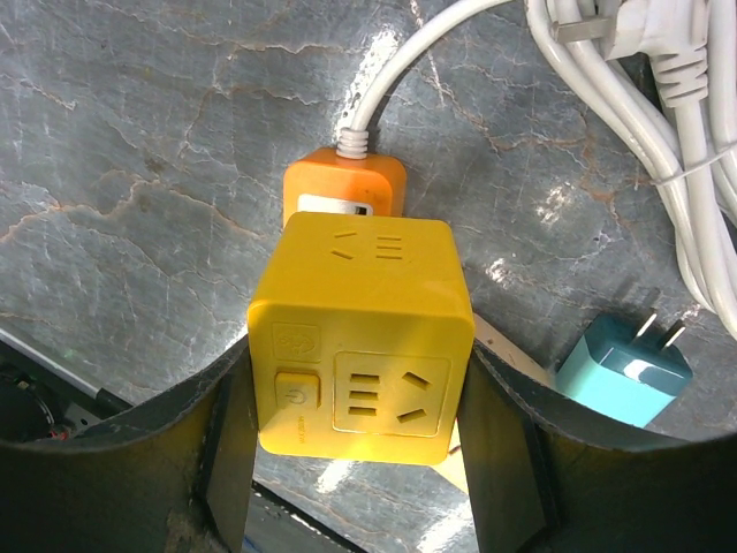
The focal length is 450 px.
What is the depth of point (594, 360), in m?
0.201
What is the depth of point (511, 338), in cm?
23.4
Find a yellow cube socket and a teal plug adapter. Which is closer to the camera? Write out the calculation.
Yellow cube socket: at (362, 317), depth ≈ 11.3 cm
Teal plug adapter: at (623, 371), depth ≈ 19.7 cm
Comparison: 11.3 < 19.7
Closer to the camera: yellow cube socket
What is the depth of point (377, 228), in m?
0.151
